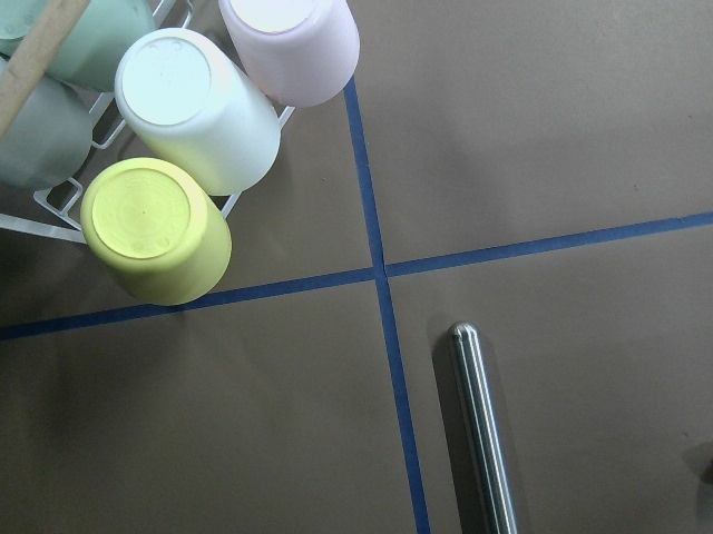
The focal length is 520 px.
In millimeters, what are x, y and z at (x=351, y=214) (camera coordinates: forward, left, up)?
(399, 4, 43)

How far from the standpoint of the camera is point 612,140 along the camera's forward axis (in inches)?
15.78

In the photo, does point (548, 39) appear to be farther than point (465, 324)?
Yes

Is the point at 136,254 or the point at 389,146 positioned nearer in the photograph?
the point at 136,254

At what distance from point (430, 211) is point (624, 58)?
0.641 feet

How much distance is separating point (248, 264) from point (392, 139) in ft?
0.48

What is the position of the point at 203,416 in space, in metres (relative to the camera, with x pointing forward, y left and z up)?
(0.390, 0.116, -0.111)

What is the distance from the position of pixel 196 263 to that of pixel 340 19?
0.479ft

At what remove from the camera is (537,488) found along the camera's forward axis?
1.262 ft

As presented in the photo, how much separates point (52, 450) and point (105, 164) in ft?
0.73

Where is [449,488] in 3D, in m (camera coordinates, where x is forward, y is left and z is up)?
(0.385, -0.069, -0.163)

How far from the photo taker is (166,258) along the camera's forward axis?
0.24 metres

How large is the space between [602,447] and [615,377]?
0.05 meters

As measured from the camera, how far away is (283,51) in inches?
10.46

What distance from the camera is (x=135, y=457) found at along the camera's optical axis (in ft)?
1.27

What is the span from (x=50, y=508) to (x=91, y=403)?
0.08 m

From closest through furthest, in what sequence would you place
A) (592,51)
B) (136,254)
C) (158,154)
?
(136,254) < (158,154) < (592,51)

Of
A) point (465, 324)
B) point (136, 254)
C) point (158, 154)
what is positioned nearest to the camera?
point (136, 254)

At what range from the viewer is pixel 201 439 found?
389mm

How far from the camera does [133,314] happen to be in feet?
1.30

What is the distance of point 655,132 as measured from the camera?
0.40m

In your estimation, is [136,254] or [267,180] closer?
[136,254]

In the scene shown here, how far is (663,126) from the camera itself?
1.316 ft
